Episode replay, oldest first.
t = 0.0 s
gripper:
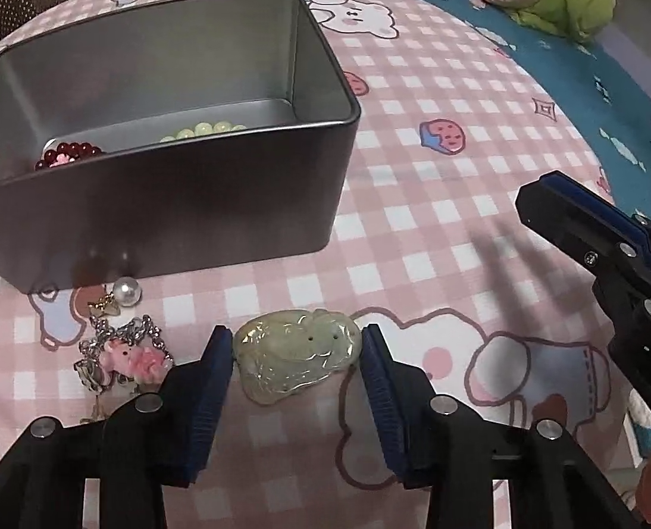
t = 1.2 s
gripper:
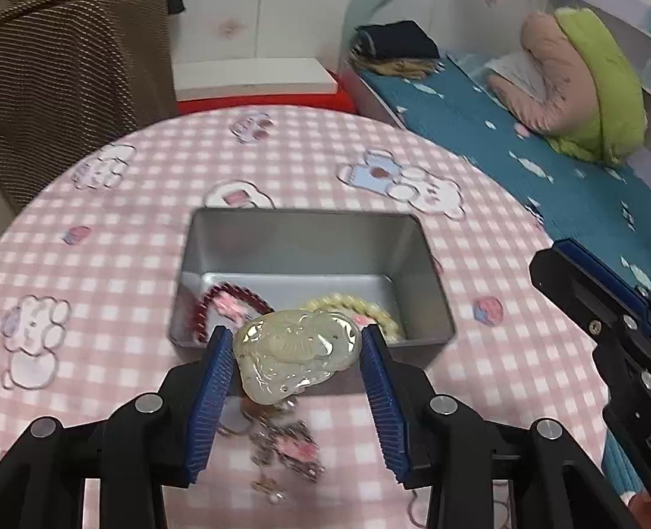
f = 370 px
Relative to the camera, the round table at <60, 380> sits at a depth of one hundred ninety-one millimetres.
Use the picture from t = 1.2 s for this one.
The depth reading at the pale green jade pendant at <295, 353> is one hundred twenty-one millimetres.
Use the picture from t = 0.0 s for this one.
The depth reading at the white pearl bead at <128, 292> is one hundred twenty-five millimetres.
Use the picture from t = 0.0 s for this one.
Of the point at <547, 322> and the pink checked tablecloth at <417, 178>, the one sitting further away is the pink checked tablecloth at <417, 178>.
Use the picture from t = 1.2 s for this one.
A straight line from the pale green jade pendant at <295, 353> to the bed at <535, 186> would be one thousand ninety-five millimetres long.
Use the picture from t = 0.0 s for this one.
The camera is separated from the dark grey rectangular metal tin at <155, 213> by one hundred one millimetres.
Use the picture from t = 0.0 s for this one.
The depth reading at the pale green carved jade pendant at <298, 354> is one hundred twenty-four millimetres.
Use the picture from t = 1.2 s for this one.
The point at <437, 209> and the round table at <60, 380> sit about three hundred fifty-eight millimetres from each other.
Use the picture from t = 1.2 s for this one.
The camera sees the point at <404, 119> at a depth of one thousand one hundred eleven millimetres.
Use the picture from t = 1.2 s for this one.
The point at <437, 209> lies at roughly three hundred fifty-five millimetres from the camera.
